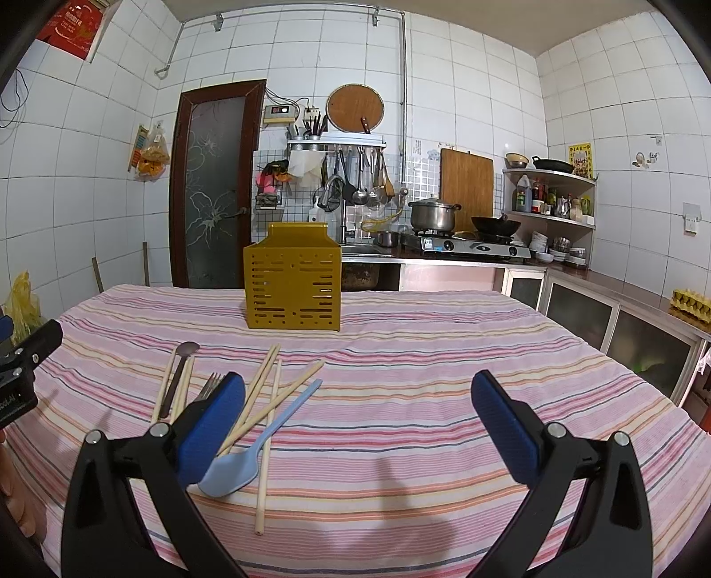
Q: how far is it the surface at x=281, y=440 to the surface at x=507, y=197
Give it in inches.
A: 85.1 inches
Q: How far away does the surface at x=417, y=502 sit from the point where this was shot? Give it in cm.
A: 14.3 centimetres
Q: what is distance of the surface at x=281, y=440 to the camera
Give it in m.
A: 0.199 metres
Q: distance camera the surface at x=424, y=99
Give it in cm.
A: 151.8 centimetres
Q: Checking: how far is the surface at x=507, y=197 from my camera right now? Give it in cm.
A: 177.7 centimetres
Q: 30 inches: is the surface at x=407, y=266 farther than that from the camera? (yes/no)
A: yes
